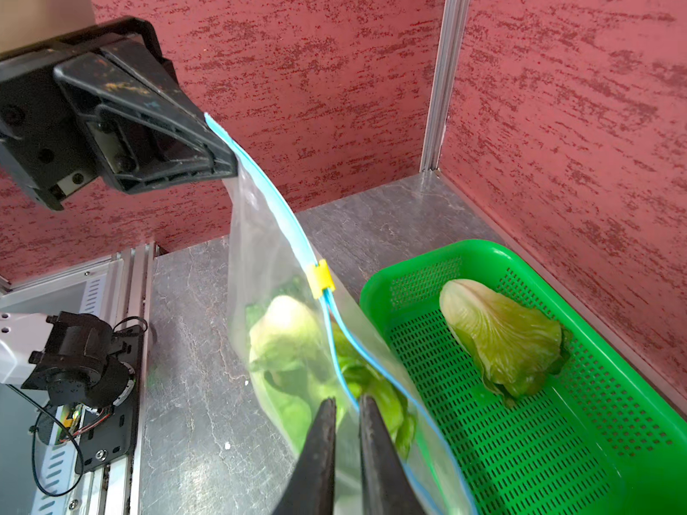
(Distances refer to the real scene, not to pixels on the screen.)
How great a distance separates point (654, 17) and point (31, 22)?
1.838ft

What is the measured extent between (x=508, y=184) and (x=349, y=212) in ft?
1.127

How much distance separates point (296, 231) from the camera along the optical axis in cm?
12.7

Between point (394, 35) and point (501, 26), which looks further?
point (394, 35)

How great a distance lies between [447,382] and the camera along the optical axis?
0.436 meters

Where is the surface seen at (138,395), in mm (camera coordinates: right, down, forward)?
(-319, 200, 452)

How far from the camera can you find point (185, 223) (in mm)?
667

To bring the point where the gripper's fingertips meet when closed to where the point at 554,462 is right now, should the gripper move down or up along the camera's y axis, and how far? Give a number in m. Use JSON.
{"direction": "down", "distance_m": 0.191}

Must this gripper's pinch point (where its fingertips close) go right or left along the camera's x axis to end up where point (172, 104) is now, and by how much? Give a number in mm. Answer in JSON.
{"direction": "left", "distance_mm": 83}

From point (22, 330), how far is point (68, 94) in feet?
1.154

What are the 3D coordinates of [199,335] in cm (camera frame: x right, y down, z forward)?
(-25.4, 12.8, 51.3)

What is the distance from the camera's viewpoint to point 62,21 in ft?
0.451

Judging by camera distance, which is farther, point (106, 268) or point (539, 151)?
point (106, 268)

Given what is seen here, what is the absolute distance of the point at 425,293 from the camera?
0.504 m

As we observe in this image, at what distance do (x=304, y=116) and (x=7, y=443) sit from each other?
690 millimetres

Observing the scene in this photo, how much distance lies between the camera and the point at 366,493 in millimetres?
68

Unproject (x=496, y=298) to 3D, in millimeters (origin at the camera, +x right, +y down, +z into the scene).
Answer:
(225, 55, 427)

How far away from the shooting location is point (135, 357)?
48.3 cm

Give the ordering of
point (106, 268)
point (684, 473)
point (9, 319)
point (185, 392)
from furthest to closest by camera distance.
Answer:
1. point (106, 268)
2. point (185, 392)
3. point (9, 319)
4. point (684, 473)

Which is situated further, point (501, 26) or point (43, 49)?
point (501, 26)

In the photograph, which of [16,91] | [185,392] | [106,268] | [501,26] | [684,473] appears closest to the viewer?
[16,91]

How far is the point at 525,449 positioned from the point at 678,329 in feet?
0.884

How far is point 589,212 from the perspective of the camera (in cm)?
46.6

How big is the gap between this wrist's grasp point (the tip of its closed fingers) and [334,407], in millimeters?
11

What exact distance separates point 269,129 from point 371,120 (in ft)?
0.776

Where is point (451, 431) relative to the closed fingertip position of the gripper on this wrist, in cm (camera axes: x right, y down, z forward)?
(14.6, 17.1, 30.1)

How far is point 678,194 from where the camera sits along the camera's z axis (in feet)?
1.173
